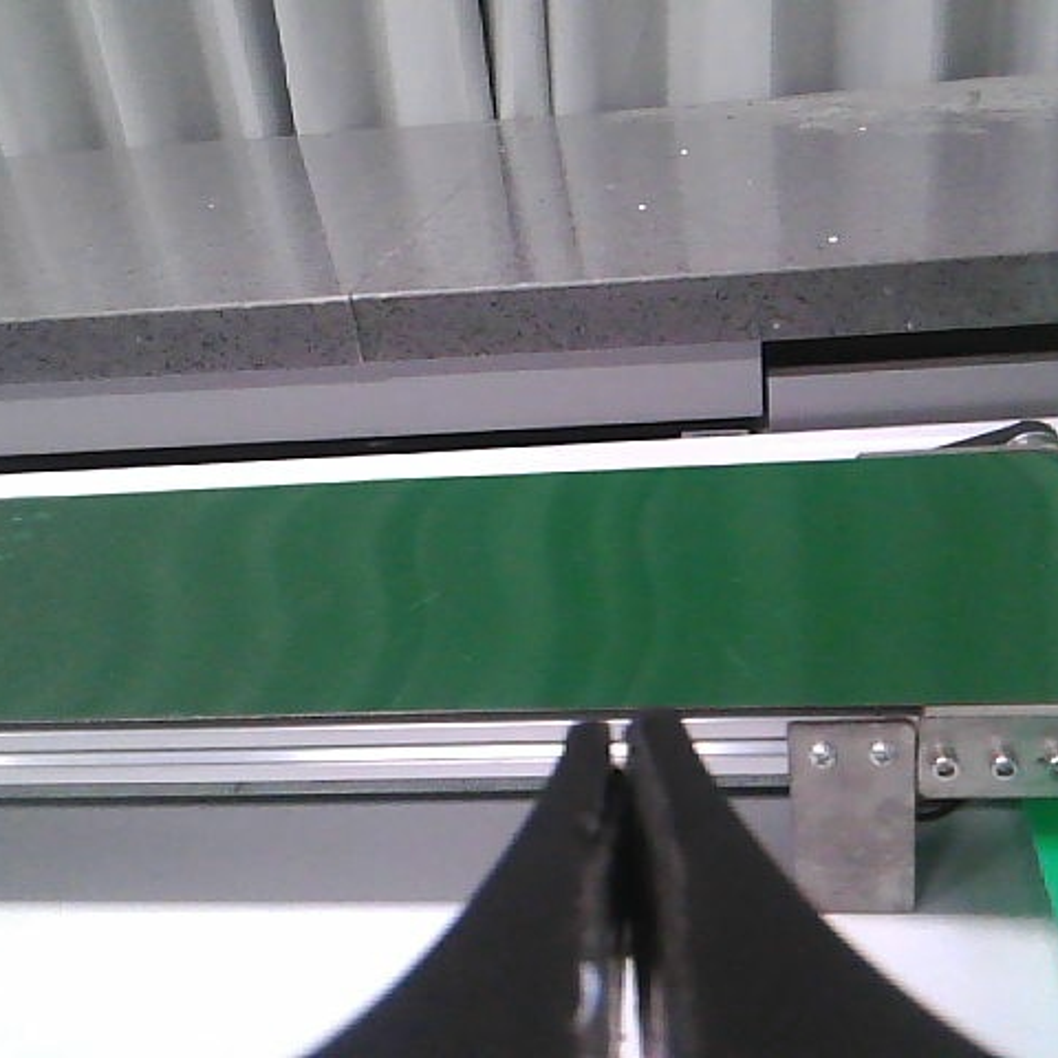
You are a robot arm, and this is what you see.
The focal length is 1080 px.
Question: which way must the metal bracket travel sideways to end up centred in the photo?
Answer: left

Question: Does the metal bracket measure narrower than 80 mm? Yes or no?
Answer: yes

